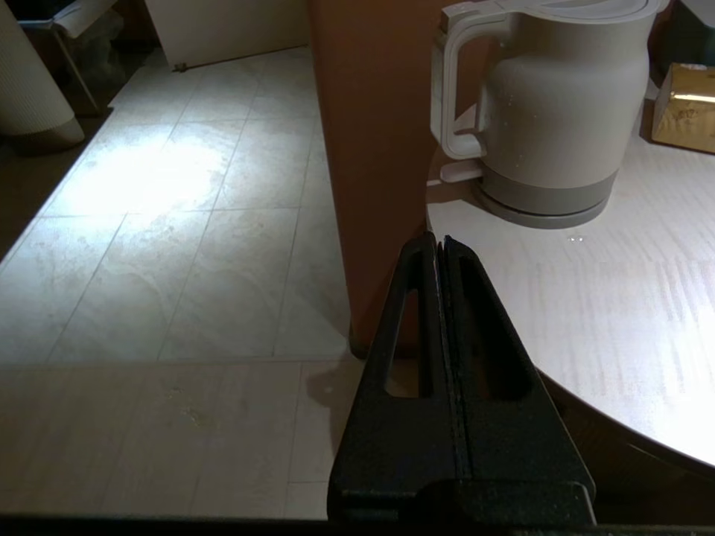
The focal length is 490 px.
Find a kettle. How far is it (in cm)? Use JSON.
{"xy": [567, 77], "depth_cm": 36.3}
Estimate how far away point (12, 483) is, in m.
1.006
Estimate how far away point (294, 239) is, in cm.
143.3
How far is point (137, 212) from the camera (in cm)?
152.5
